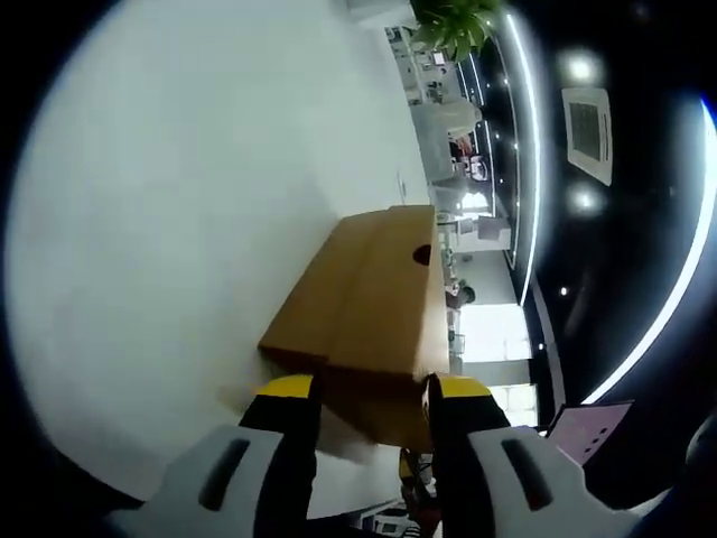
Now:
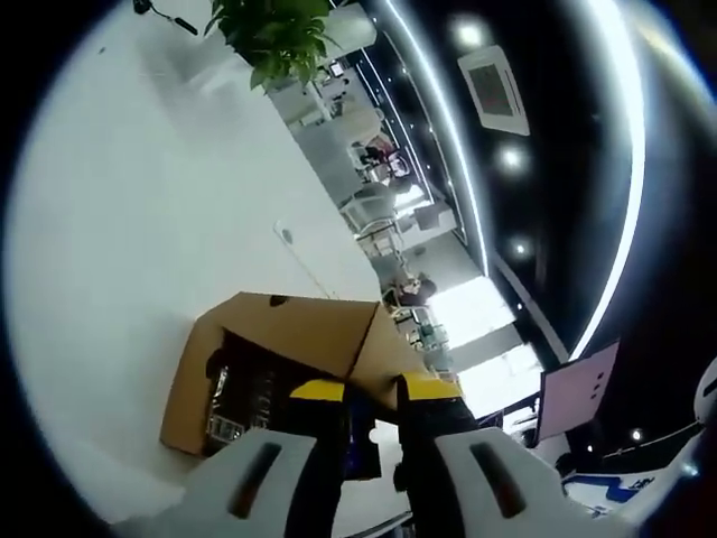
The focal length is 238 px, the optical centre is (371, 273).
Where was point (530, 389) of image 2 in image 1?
hidden
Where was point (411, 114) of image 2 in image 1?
[501, 125]
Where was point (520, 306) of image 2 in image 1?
[541, 346]
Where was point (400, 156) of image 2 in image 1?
[482, 161]
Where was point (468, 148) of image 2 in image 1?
[546, 176]
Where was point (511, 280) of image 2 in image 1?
[542, 318]
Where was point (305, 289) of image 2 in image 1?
hidden
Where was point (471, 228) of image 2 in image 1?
[523, 253]
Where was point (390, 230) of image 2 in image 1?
[450, 227]
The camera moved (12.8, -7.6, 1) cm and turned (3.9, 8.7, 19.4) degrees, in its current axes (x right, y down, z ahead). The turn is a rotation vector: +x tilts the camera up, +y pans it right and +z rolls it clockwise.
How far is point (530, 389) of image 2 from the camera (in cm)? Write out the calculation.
In image 1: hidden, so can't triangulate
Depth: about 343.7 cm
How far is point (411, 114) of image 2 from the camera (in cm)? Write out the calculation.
In image 1: (501, 125)
Lens distortion: too large to triangulate
Depth: about 501.5 cm
